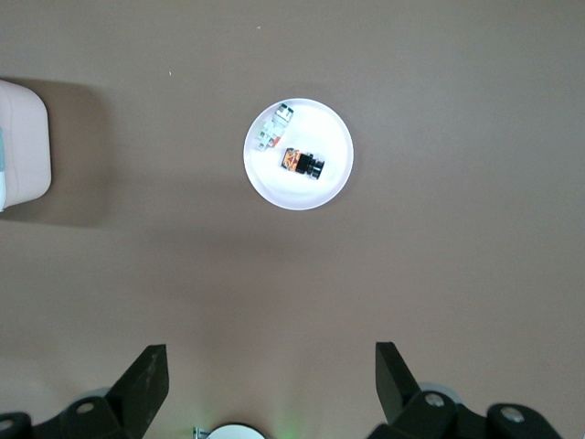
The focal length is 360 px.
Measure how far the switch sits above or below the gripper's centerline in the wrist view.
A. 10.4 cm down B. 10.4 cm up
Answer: B. 10.4 cm up
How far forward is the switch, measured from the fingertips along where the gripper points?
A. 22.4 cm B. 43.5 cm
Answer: B. 43.5 cm
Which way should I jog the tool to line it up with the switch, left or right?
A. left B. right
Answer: B. right
